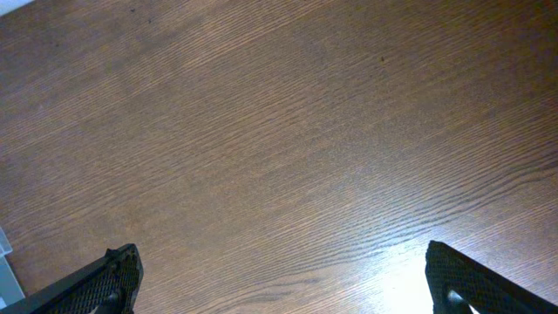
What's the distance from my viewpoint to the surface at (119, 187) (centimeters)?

31.8 cm.

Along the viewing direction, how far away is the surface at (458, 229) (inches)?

12.1 in.

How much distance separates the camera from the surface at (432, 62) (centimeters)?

30.8 cm.

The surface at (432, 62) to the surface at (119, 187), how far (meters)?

0.375 m.

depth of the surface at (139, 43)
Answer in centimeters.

31.8 cm.

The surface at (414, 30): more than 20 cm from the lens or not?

Yes.

